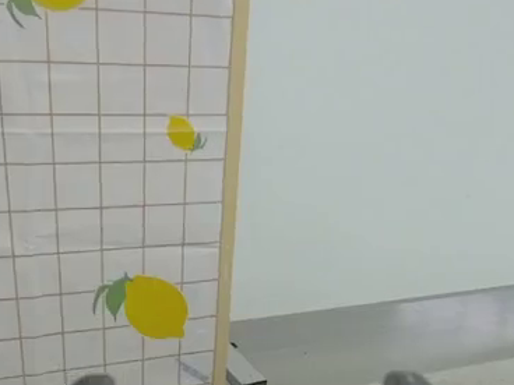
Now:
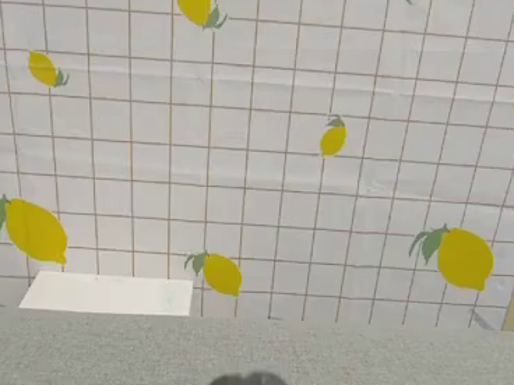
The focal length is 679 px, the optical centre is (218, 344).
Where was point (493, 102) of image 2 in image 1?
[145, 133]
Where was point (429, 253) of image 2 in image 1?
[115, 307]
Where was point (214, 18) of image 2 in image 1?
out of view
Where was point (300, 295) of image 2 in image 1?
out of view
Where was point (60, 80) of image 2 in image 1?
out of view
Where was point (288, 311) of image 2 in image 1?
out of view
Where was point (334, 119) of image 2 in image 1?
out of view
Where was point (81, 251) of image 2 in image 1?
out of view
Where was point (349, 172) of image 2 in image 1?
out of view
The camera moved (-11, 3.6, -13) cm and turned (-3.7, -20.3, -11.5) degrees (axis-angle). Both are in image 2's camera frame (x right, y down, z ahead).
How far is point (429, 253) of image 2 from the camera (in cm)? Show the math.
In image 1: (115, 307)
Lens distortion: small
With the camera's turn undone = (115, 307) rotated by (3.7, 20.3, 11.5) degrees = (371, 266)
Disparity in x = 371 - 429 = -58 px
Pixels from centre = 371 - 218 = 153 px
Depth = (focal length × move right - pixels from centre × move ahead) / disparity = (679 × (-11) - 153 × (-13)) / (-58) = (-7469 - (-1989)) / (-58) = -5480 / (-58) = 94.5 cm
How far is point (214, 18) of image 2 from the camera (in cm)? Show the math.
In image 1: out of view, so can't triangulate
Depth by eye ≈ 78.3 cm
